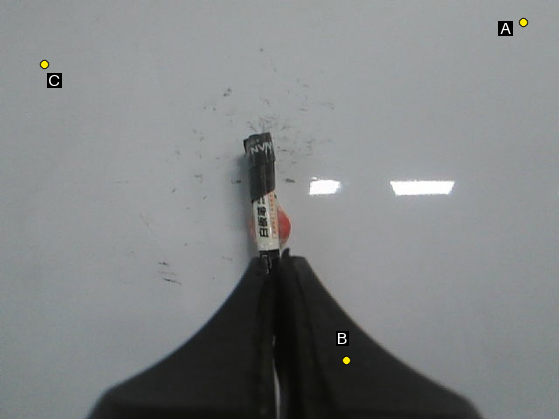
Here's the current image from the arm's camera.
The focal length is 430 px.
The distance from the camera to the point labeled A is 331 mm.
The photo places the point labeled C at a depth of 329 mm.
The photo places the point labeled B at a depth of 71 mm.
